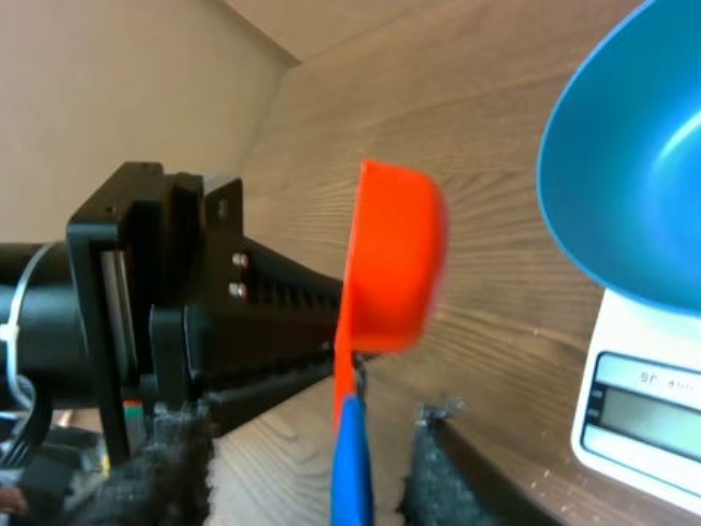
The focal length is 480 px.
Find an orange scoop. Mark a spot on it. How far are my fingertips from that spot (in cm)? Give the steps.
Where the fingertips would meet: at (316, 435), depth ≈ 9.5 cm
Orange scoop: at (397, 250), depth ≈ 13.1 cm
Forward = object depth − fingertip depth = 13.1 − 9.5 = 3.6 cm
Right of the fingertips ≈ 2.2 cm
Down from the fingertips ≈ -3.8 cm
Distance = √(forward² + right² + down²) = √(3.6² + 2.2² + (-3.8)²) = 5.7 cm
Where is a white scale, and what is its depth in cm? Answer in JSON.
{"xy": [679, 430], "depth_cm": 22.4}
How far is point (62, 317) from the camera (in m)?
0.133
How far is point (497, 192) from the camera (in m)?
0.390
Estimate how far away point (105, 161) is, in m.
0.779
